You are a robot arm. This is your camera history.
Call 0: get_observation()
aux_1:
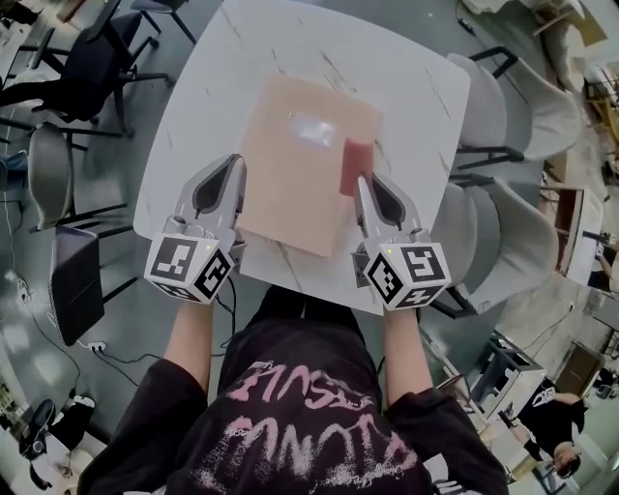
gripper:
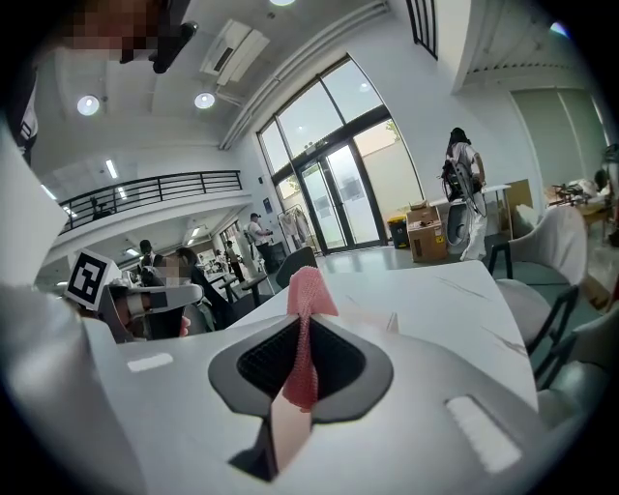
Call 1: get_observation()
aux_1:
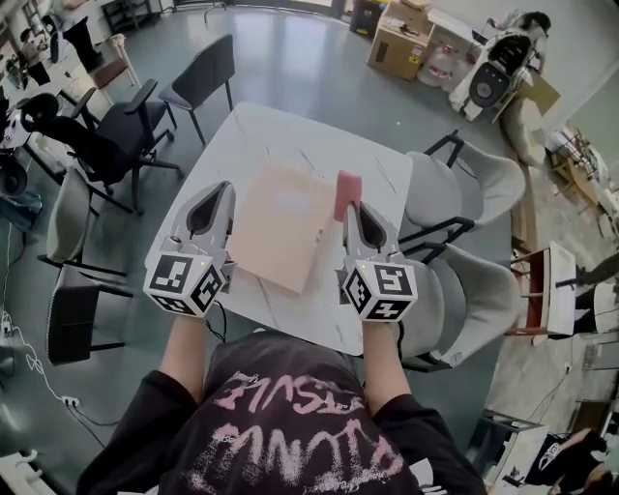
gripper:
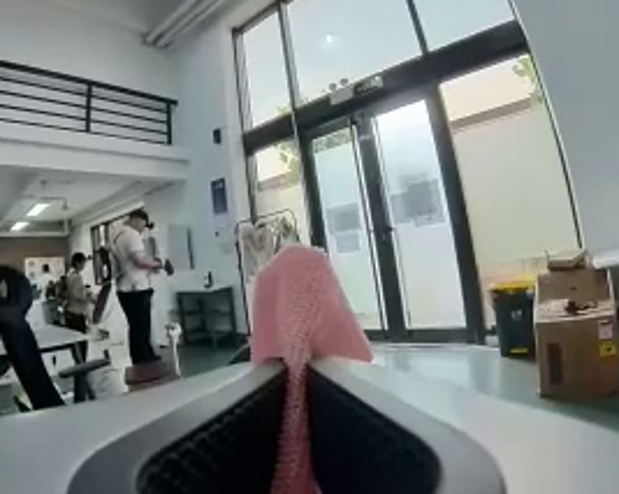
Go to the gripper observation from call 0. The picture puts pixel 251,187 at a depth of 4.29 metres.
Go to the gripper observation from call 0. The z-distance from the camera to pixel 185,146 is 3.15 metres.
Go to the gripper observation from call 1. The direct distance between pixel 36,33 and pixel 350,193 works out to 4.33 metres.
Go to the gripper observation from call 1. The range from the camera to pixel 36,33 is 3.18 metres.
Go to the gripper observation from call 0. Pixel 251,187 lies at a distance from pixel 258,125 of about 1.90 metres.
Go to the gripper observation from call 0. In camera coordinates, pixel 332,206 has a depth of 3.23 metres.
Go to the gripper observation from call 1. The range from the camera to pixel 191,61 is 4.49 metres.
